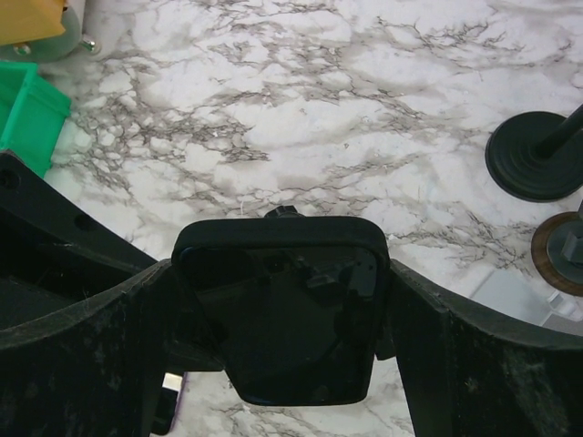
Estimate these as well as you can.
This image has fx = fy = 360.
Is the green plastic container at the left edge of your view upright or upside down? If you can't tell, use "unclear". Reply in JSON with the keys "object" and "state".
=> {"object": "green plastic container", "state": "unclear"}
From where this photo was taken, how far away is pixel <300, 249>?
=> 11.3cm
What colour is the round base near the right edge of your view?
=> The round base is black.
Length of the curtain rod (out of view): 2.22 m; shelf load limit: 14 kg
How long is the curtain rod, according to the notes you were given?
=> The curtain rod is 2.22 m long.
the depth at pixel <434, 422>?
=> 9.3cm
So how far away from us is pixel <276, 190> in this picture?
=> 47.0cm
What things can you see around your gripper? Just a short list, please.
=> Marbled surface, green plastic object, yellow object, round black base, round brown-rimmed object, clear plastic-like item, small dark object
